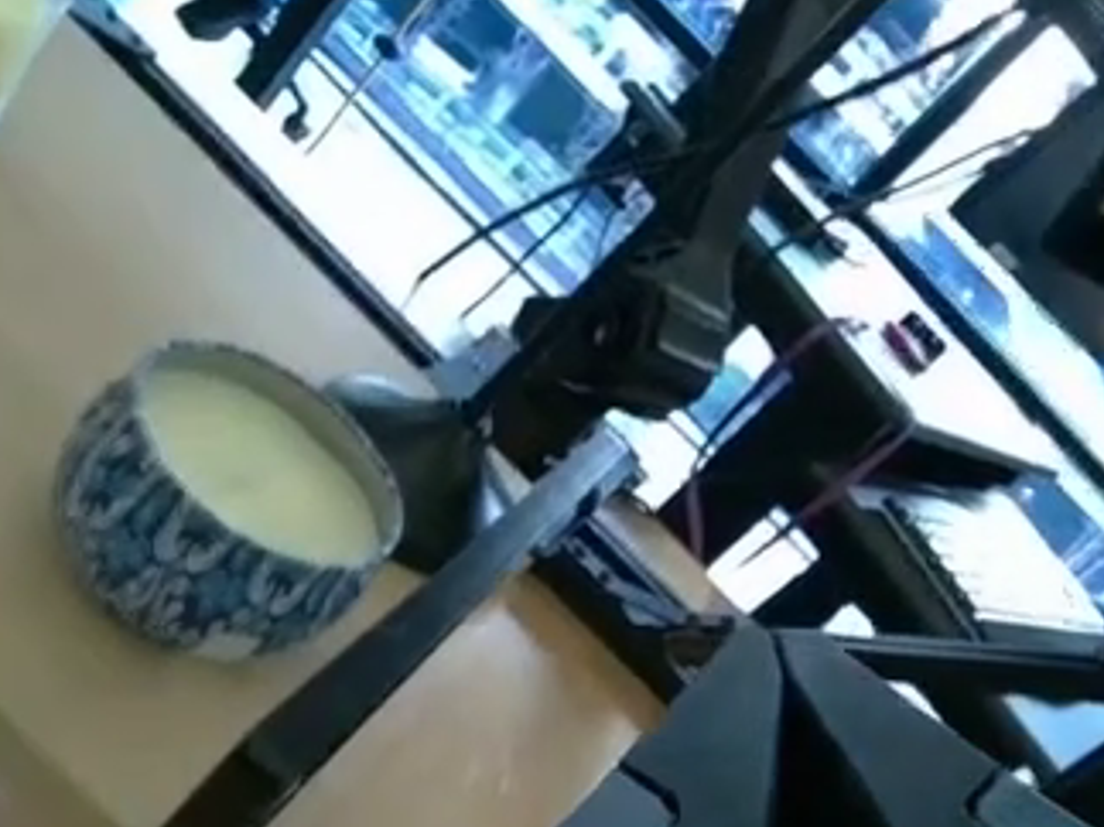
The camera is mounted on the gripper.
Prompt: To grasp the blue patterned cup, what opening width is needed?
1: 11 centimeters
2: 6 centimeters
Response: 2

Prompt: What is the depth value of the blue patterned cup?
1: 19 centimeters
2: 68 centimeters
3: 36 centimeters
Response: 1

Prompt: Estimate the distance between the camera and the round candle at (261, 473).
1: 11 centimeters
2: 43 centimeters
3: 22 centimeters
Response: 3

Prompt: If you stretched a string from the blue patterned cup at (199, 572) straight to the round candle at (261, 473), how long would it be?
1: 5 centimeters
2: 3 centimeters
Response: 2

